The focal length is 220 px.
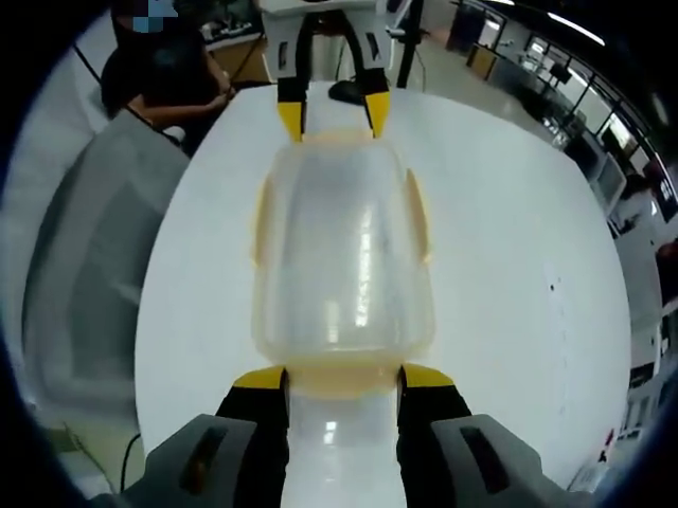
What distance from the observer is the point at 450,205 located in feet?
0.901

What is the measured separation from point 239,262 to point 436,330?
222mm

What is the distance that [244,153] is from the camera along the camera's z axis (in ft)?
0.972

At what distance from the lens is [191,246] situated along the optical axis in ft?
0.766

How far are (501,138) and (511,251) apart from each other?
345mm

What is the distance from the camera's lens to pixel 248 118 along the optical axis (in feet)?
1.116

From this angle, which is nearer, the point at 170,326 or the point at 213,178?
the point at 170,326

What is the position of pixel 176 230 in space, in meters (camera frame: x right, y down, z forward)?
(-0.224, -0.041, 0.241)

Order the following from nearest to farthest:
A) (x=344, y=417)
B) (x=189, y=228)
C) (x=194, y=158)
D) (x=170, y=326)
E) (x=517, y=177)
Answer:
(x=344, y=417) < (x=170, y=326) < (x=189, y=228) < (x=194, y=158) < (x=517, y=177)

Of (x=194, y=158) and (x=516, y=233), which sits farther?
(x=194, y=158)

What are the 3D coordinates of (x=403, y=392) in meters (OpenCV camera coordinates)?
(0.025, 0.055, 0.080)

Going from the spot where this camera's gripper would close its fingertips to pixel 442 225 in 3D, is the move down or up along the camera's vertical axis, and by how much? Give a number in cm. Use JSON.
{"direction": "up", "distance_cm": 9.9}

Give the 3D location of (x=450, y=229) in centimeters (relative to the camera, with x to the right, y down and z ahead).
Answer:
(13.7, -4.0, 25.9)

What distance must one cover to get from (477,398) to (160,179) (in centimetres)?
54.7

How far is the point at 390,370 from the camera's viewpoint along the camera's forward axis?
108 millimetres

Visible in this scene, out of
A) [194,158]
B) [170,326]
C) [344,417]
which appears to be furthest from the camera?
[194,158]

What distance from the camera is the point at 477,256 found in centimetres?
24.6

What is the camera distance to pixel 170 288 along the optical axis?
211 mm

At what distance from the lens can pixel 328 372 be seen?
0.110 metres

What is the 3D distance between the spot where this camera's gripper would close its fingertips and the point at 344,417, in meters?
0.104

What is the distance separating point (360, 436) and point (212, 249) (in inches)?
10.18

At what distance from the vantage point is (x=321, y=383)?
0.108 metres

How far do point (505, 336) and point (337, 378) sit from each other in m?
0.226

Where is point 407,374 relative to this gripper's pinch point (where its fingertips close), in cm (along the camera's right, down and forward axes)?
(1.9, -0.3, -3.6)

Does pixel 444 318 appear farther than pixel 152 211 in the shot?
No

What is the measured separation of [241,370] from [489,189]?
42.3cm

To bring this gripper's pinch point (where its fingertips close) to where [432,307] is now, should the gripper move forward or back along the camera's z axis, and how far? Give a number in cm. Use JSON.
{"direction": "forward", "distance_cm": 9.0}
